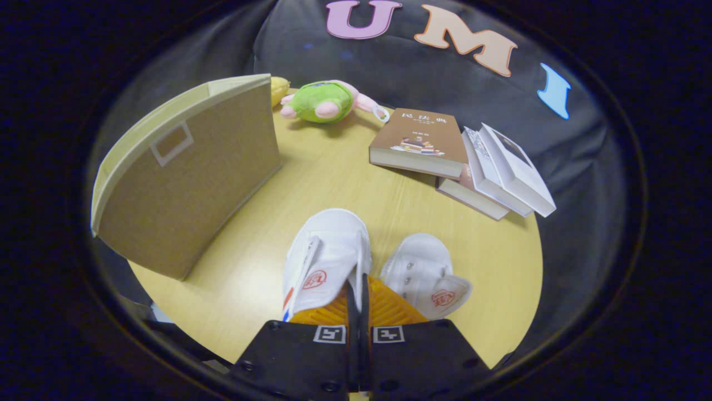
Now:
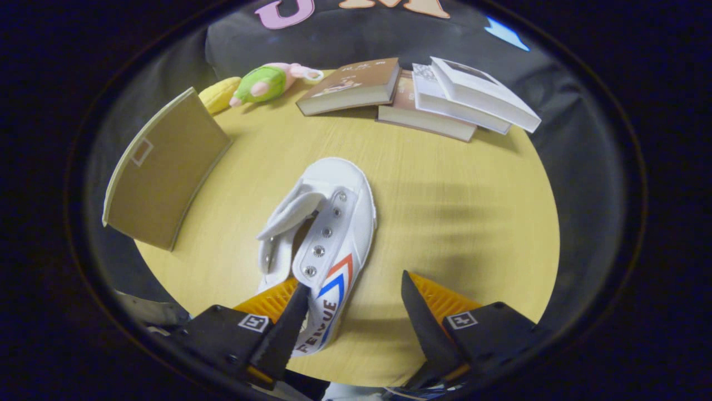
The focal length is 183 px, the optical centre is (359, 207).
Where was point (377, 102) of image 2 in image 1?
[448, 176]
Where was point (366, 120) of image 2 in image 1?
[427, 187]
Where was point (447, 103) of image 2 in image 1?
[498, 189]
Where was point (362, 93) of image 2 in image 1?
[441, 163]
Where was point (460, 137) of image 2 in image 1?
[494, 217]
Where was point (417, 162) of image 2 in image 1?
[466, 237]
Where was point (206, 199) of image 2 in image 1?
[240, 230]
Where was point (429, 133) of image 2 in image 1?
[473, 209]
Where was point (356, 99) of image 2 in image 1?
[430, 167]
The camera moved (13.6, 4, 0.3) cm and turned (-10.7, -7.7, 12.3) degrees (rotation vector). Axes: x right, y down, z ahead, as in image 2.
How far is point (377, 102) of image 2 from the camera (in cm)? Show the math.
Same point in image 1: (448, 176)
Lens distortion: too large to triangulate
Estimated depth ≈ 23.3 cm
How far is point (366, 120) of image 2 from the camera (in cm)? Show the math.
Same point in image 1: (427, 187)
Lens distortion: too large to triangulate
Estimated depth ≈ 27.8 cm
